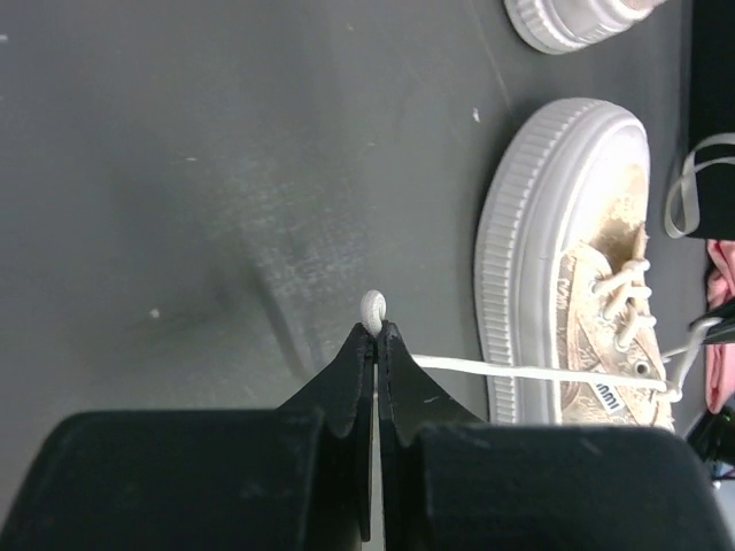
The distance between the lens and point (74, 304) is 5.2 in.
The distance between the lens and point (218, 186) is 6.0 in.
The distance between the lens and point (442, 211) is 8.5 in.
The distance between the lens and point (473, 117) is 8.6 in.
